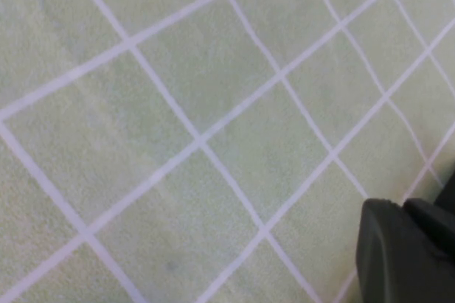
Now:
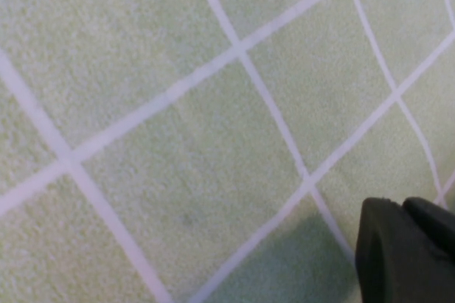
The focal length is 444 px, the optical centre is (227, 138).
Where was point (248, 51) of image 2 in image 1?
[207, 142]
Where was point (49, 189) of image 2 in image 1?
[74, 253]
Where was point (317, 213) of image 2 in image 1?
[273, 253]
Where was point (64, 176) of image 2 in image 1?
[83, 244]
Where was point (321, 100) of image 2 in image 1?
[268, 168]
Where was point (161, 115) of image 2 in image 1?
[146, 195]
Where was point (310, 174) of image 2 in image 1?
[264, 224]
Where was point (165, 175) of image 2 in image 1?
[152, 236]
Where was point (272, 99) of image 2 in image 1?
[228, 173]
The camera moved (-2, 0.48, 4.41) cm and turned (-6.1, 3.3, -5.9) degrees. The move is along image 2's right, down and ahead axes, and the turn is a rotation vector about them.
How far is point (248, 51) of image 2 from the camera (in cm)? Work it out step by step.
Match in image 1: (207, 142)
Lens distortion: small
Corrected for the turn = (207, 142) rotated by (6.1, -3.3, 5.9) degrees = (183, 91)
Parallax in x = 183 - 248 = -65 px
Pixels from centre = 183 - 227 = -44 px
Depth = (focal length · move right - pixels from centre · move ahead) / parallax = (444 · (-2) - (-44) · 4.41) / (-65) = (-888 - (-194.04)) / (-65) = -693.96 / (-65) = 10.7 cm
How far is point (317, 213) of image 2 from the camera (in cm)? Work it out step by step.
Match in image 1: (273, 253)
Lens distortion: small
Corrected for the turn = (273, 253) rotated by (6.1, -3.3, 5.9) degrees = (237, 206)
Parallax in x = 237 - 317 = -80 px
Pixels from centre = 237 - 227 = 10 px
Depth = (focal length · move right - pixels from centre · move ahead) / parallax = (444 · (-2) - 10 · 4.41) / (-80) = (-888 - 44.1) / (-80) = -932.1 / (-80) = 11.7 cm
